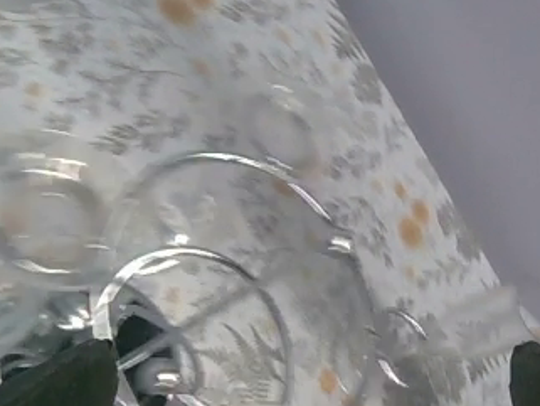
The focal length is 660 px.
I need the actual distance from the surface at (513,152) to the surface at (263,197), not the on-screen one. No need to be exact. ~15 inches
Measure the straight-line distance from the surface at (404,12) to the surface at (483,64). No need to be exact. ~5 inches
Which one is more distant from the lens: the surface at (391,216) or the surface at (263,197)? The surface at (391,216)
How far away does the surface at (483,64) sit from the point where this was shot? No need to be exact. ~32 inches
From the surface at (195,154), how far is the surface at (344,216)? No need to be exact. ~7 inches
